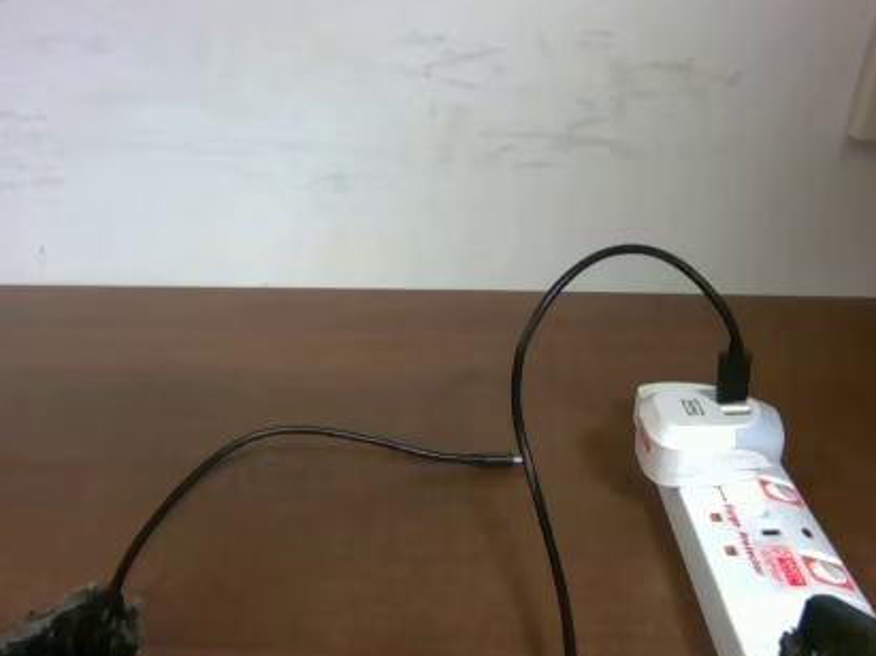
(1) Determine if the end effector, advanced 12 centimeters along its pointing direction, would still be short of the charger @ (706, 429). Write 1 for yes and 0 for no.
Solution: 1
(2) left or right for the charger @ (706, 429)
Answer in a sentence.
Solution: To grasp the charger @ (706, 429), the jaws have to slide right.
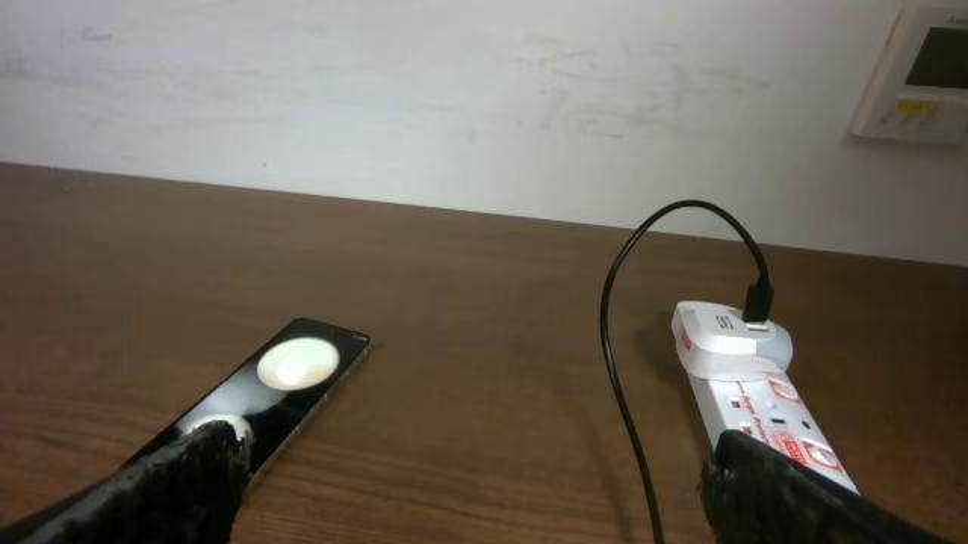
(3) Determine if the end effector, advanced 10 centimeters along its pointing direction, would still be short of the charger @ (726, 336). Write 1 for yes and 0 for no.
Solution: 1
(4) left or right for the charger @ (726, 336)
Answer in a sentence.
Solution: To grasp the charger @ (726, 336), the jaws have to slide right.
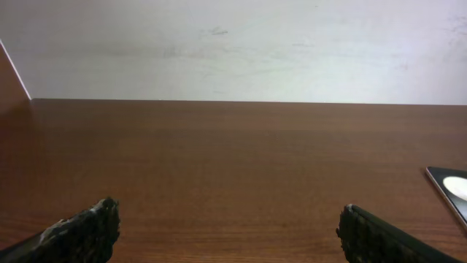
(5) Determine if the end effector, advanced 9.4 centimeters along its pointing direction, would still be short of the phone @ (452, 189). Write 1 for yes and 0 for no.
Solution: 1
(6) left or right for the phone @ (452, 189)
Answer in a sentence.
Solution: To grasp the phone @ (452, 189), the jaws have to slide right.
